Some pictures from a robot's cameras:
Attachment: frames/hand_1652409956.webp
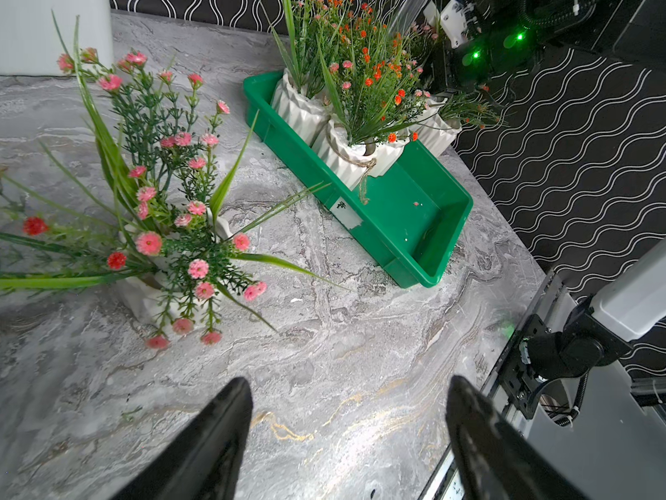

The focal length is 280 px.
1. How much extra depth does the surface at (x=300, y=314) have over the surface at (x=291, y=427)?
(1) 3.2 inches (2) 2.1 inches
(2) 2.1 inches
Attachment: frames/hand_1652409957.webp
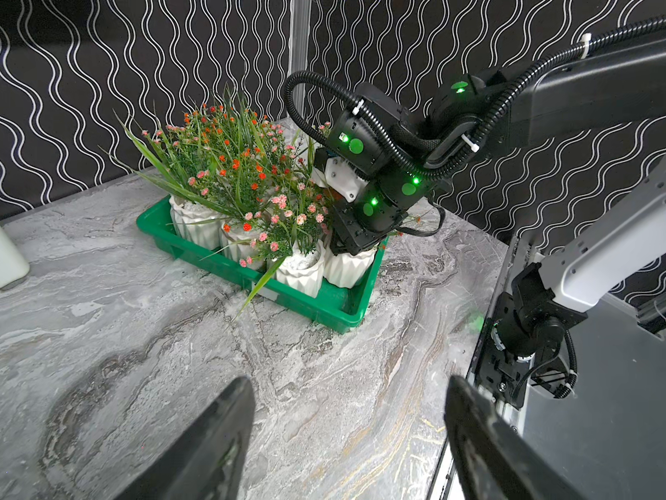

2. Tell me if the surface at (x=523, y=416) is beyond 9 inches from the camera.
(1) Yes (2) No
(1) Yes
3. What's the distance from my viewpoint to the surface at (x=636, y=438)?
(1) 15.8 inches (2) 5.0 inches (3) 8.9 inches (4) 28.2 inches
(1) 15.8 inches
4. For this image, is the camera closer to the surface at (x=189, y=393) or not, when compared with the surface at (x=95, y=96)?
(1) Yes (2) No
(1) Yes
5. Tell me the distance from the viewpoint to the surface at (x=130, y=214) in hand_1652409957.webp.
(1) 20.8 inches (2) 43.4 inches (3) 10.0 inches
(1) 20.8 inches
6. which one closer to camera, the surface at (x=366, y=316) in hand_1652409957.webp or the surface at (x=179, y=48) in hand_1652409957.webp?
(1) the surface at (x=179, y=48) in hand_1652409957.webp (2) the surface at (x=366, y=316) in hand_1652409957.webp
(2) the surface at (x=366, y=316) in hand_1652409957.webp
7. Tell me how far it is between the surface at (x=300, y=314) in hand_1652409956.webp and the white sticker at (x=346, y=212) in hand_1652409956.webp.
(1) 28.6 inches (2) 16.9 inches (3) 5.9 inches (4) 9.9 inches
(3) 5.9 inches
